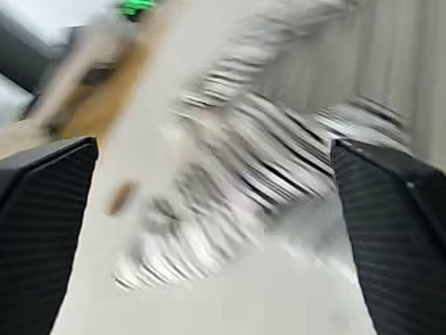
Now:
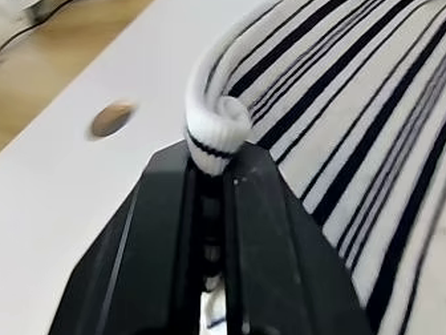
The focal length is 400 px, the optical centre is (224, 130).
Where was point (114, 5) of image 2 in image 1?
[110, 97]
